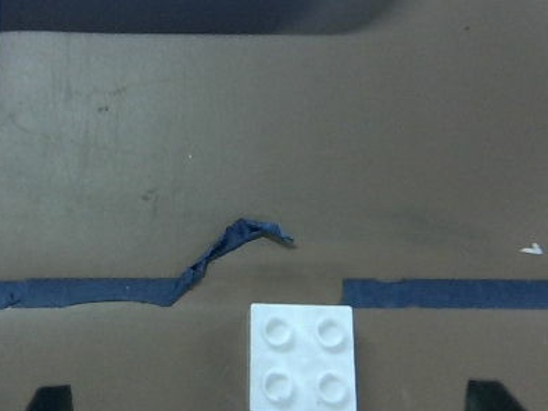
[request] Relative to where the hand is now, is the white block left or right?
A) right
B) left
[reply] A
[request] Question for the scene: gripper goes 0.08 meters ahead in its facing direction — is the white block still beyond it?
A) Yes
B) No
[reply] B
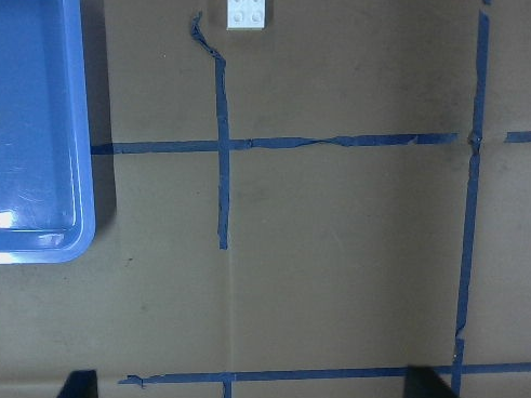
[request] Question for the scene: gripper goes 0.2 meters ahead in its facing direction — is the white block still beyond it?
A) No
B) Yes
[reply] B
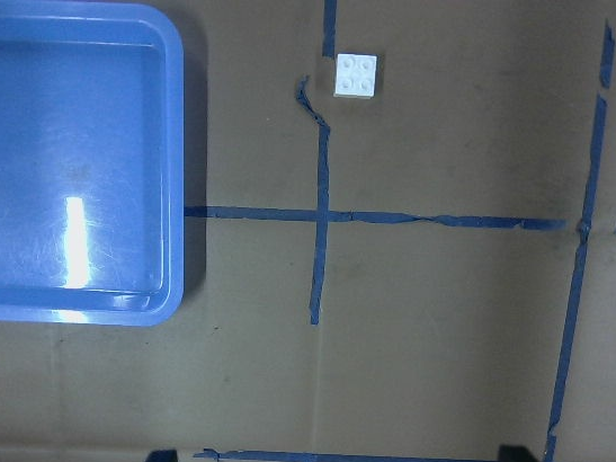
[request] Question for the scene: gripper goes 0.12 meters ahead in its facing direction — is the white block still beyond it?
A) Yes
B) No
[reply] A
